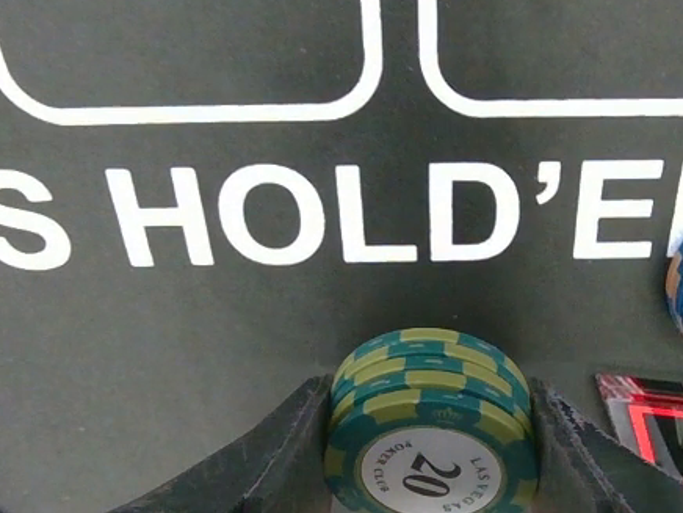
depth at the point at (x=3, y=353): 16.9 centimetres
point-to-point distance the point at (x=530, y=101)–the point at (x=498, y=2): 1.9 centimetres
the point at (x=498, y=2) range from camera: 12.0 centimetres
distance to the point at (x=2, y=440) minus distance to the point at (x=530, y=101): 5.5 centimetres
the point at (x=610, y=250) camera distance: 13.9 centimetres
